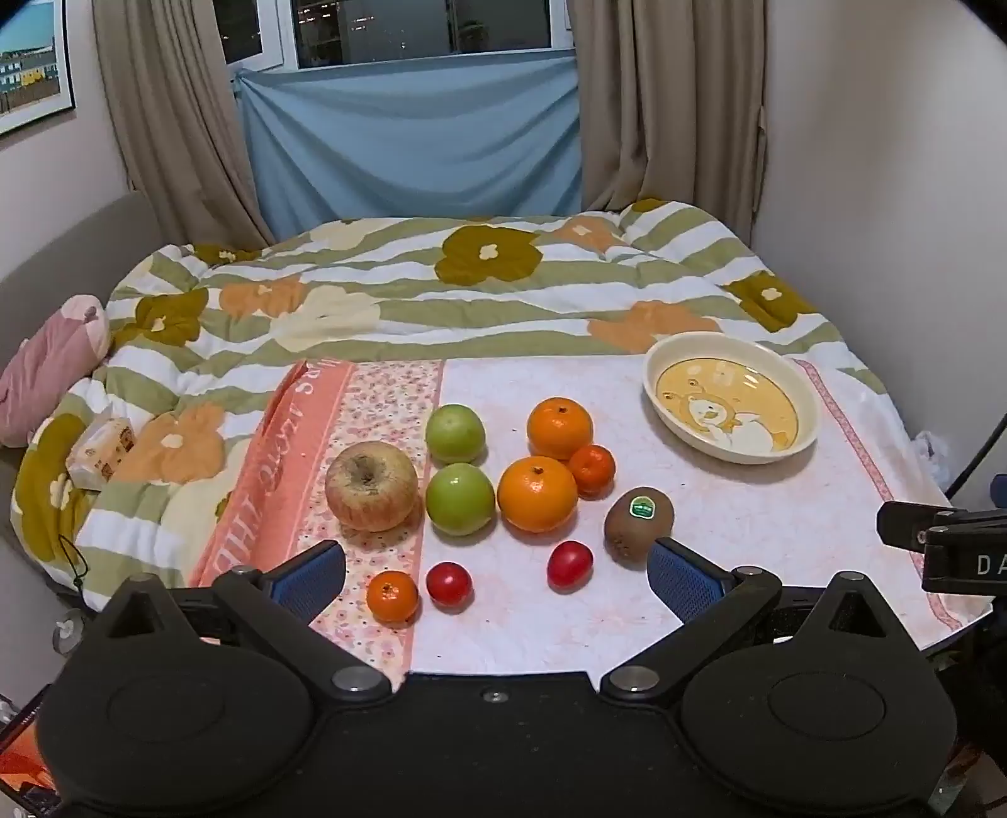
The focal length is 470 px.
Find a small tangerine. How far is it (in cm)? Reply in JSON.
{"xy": [591, 469], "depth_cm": 37.3}
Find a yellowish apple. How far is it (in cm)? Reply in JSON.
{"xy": [372, 486], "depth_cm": 33.6}
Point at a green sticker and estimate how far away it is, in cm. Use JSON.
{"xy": [643, 508], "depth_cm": 32.9}
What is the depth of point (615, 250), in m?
1.146
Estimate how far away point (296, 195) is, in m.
1.420
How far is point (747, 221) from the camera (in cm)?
135.3
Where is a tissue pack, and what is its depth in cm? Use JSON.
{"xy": [101, 452], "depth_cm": 60.8}
